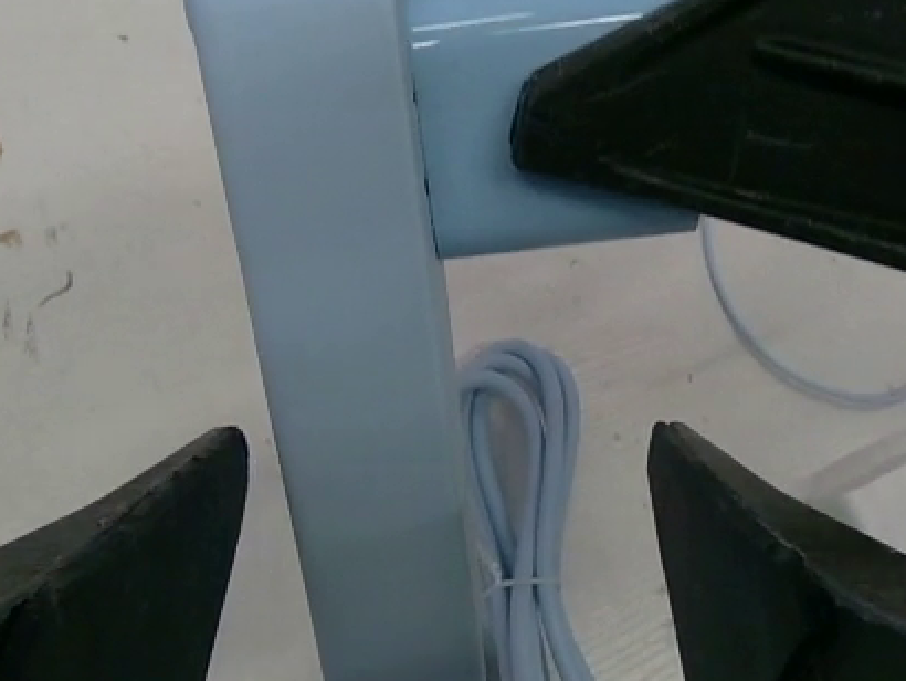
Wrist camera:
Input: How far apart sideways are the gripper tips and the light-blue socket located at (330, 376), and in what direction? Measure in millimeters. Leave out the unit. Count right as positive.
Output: -17
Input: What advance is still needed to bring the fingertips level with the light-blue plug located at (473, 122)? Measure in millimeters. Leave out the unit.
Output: 23
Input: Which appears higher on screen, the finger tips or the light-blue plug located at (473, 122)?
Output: The light-blue plug located at (473, 122).
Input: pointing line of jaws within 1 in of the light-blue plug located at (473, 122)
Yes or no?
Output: No.
